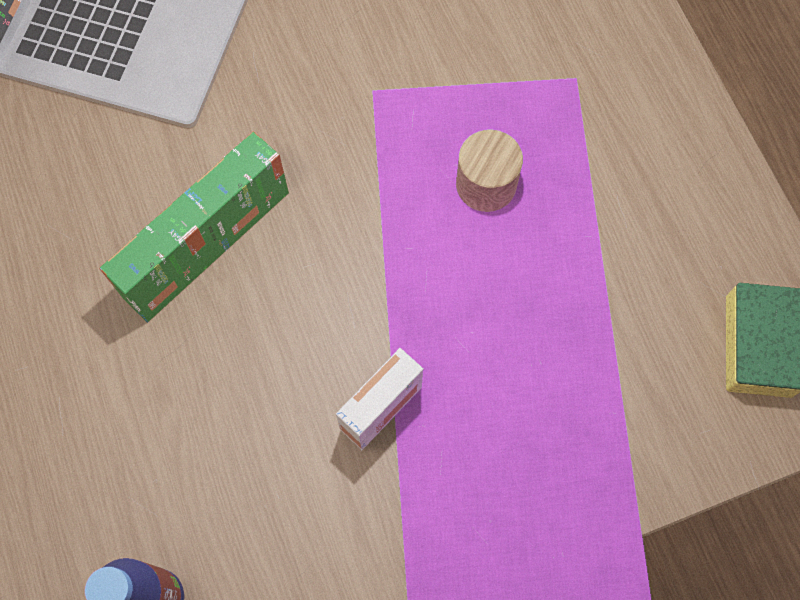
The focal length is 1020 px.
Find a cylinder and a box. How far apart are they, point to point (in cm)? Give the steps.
Cylinder: at (488, 170), depth ≈ 92.3 cm
Box: at (380, 399), depth ≈ 84.4 cm
Difference in the image plane ≈ 22.2 cm
Depth difference = 92.3 - 84.4 = 7.9 cm
Distance = √(difference in the image plane² + depth difference²) = √(22.2² + 7.9²) = 23.6 cm
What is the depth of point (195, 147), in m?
0.996
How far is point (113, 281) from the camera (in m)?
0.863
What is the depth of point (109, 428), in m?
0.906
